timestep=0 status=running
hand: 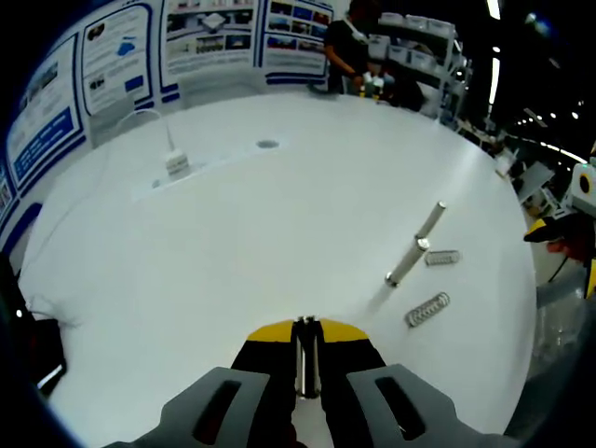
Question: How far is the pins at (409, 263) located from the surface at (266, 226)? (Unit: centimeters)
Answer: 14.2

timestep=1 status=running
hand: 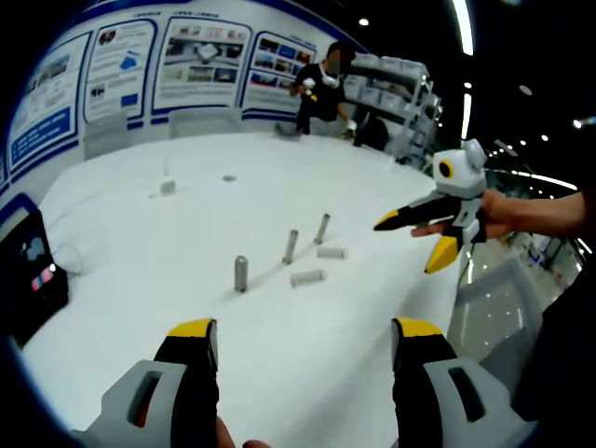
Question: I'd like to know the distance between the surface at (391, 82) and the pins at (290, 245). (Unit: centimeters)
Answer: 296.5

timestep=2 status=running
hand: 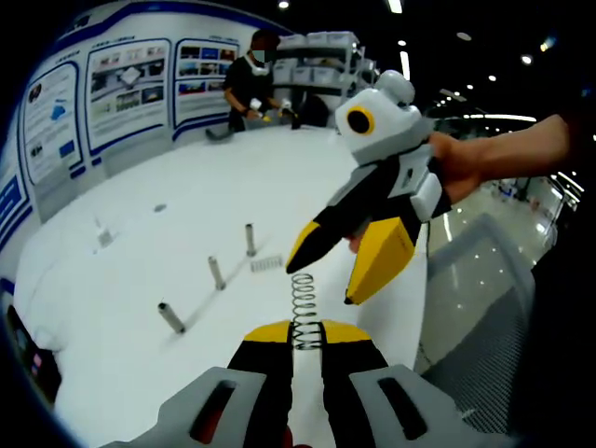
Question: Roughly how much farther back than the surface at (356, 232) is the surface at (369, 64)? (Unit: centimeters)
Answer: 207.7

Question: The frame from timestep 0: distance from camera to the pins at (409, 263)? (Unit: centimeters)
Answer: 14.0

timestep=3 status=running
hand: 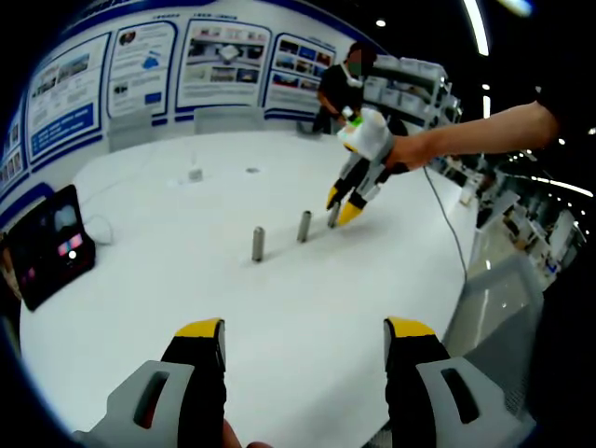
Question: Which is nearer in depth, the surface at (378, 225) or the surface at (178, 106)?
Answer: surface at (378, 225)

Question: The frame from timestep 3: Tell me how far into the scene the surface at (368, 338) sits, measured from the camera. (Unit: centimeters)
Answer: 20.8

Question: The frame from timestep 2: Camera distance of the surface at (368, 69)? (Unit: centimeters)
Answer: 229.1

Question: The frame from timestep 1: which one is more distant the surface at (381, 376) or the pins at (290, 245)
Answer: pins at (290, 245)

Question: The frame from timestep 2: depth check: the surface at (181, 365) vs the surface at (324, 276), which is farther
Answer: surface at (324, 276)

